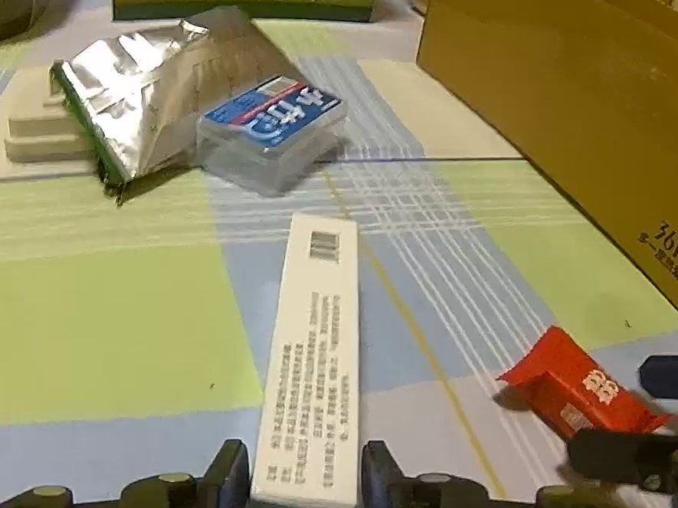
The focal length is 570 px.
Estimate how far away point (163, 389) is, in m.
0.201
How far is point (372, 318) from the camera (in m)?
0.243
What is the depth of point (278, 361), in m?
0.158
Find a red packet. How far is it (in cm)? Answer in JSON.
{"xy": [568, 388], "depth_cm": 19.3}
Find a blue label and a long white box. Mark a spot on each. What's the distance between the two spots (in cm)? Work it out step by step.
Blue label: pixel (282, 105), depth ≈ 31.3 cm
Long white box: pixel (303, 485), depth ≈ 13.0 cm
Offset across the image ≈ 16.0 cm
Depth offset = 31.3 - 13.0 = 18.3 cm
Straight-line distance = √(offset across the image² + depth offset²) = √(16.0² + 18.3²) = 24.3 cm
